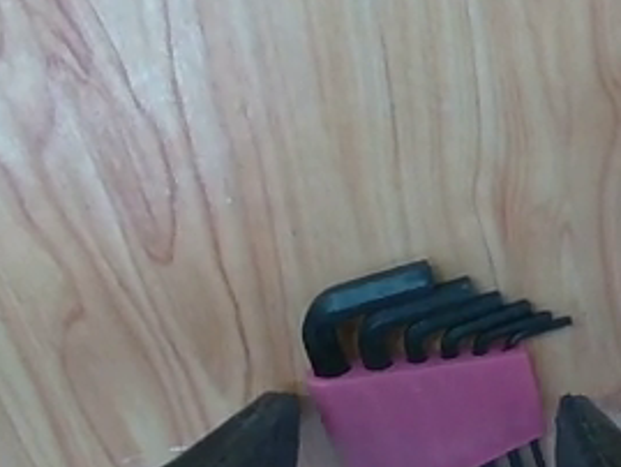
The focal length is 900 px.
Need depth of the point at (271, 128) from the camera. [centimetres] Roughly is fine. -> 14 centimetres
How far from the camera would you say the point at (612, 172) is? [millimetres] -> 131 millimetres
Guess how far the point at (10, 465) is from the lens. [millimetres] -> 165 millimetres
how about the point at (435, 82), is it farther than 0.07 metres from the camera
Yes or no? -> Yes
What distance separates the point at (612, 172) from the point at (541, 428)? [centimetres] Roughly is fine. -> 4 centimetres
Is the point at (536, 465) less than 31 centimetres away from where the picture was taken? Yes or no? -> Yes
